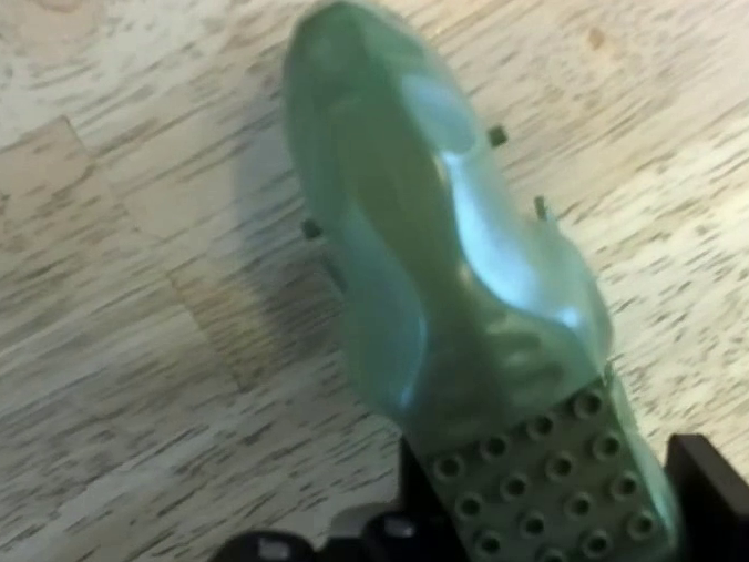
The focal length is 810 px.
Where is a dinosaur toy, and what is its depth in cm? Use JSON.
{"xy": [437, 234], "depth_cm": 12.1}
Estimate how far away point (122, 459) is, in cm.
17.3
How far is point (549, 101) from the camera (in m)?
0.169
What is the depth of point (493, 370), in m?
0.124
